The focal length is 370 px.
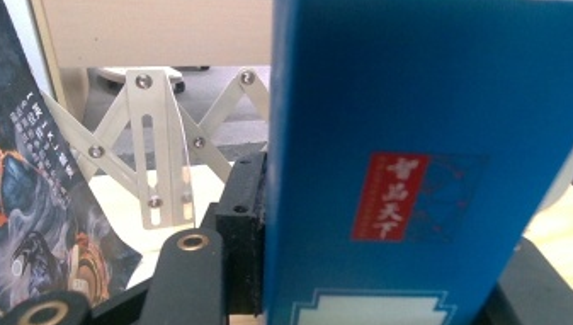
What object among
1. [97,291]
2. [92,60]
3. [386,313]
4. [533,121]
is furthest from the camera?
[92,60]

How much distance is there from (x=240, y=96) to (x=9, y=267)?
0.166 m

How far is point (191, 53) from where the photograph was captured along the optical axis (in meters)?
1.387

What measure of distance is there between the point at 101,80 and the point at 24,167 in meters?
1.919

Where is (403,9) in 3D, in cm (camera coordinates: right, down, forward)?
(1.2, -1.5, 3.7)

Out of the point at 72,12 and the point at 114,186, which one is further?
the point at 72,12

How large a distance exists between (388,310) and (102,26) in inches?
55.55

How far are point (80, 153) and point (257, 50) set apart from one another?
4.256 ft

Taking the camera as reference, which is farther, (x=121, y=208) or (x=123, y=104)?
(x=121, y=208)

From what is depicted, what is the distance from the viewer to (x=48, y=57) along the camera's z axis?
121.8 cm

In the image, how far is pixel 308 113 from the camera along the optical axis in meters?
0.044

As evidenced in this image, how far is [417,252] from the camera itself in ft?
0.185

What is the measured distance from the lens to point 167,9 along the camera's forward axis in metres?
1.261

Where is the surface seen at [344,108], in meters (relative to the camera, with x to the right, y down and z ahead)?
(0.007, -0.006, 0.044)

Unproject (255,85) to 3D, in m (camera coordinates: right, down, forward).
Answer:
(-0.022, -0.054, 0.261)

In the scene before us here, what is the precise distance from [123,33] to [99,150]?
119.3 cm

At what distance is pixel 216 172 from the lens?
29.2cm

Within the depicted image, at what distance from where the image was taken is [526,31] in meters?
0.038

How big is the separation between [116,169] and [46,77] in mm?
1259

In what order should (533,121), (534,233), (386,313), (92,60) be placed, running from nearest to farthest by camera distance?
(533,121) → (386,313) → (534,233) → (92,60)

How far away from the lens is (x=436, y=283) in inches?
2.37

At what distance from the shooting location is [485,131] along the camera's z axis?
0.045 meters

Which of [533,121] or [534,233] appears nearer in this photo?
[533,121]
